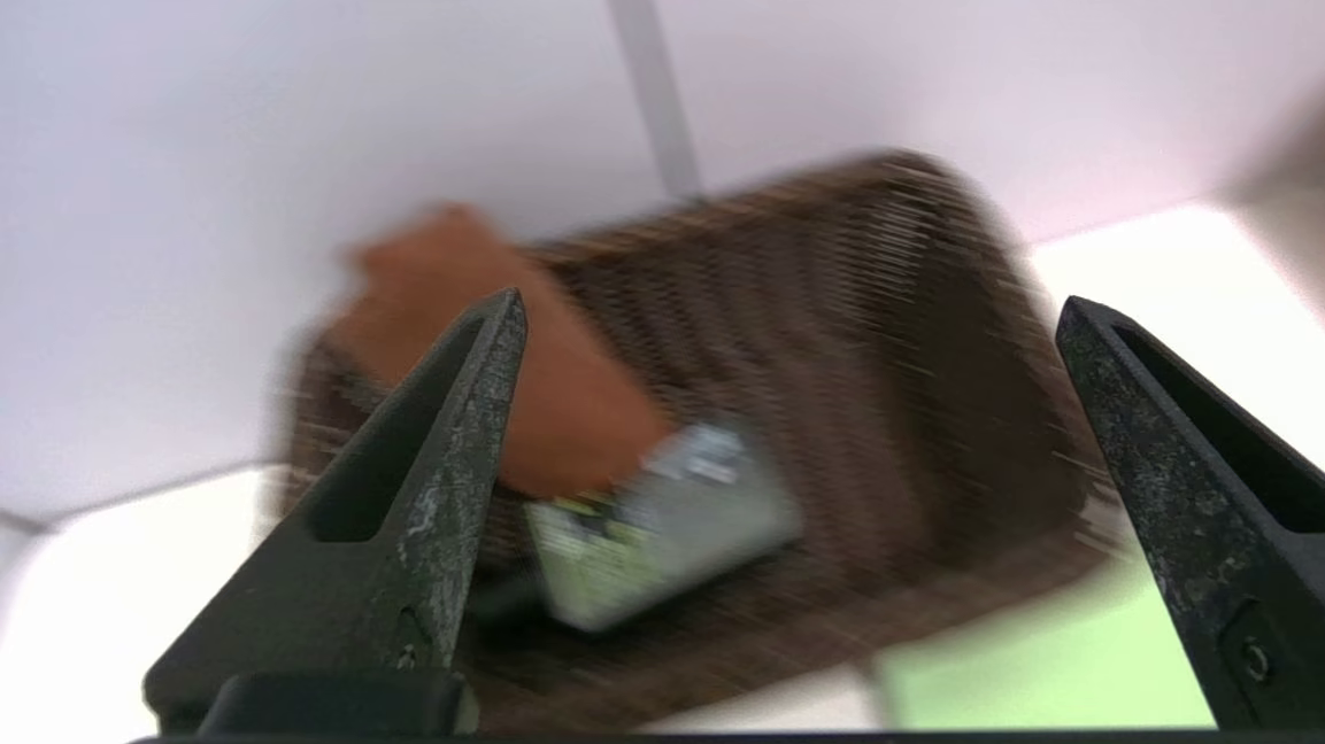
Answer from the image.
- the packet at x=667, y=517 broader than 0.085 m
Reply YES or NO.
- NO
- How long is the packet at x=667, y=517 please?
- My estimate is 10.9 cm.
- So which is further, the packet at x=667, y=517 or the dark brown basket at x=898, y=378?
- The dark brown basket is deeper.
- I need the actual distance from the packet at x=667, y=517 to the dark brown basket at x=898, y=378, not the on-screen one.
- Around 13.3 cm.
